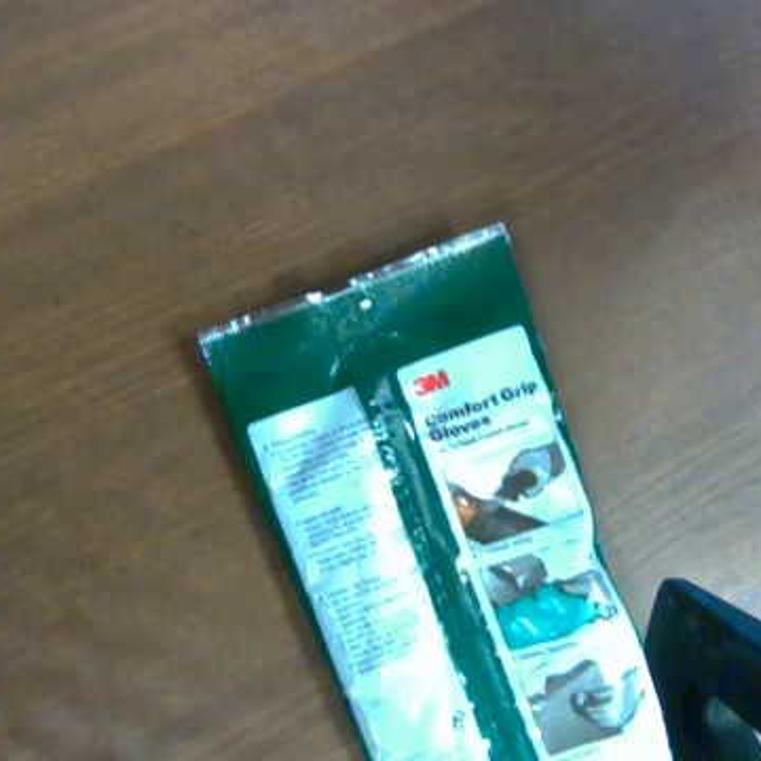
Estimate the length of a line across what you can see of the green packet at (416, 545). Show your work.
Actual size ≈ 13.1 cm
Opposite edges: (300, 583), (583, 491)
Size in pixels = √((583 − 300)² + (583 − 491)²) = 298 px
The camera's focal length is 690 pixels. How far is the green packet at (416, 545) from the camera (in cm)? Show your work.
Depth = focal length × actual size / size in pixels = 690 × 13.1 / 298 = 30.3 cm
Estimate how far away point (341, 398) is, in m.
0.305
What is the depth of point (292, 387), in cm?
30.7
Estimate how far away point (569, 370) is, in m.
0.327
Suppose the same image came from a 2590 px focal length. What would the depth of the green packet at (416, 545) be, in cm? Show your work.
Depth = focal length × actual size / size in pixels = 2590 × 13.1 / 298 = 113.9 cm
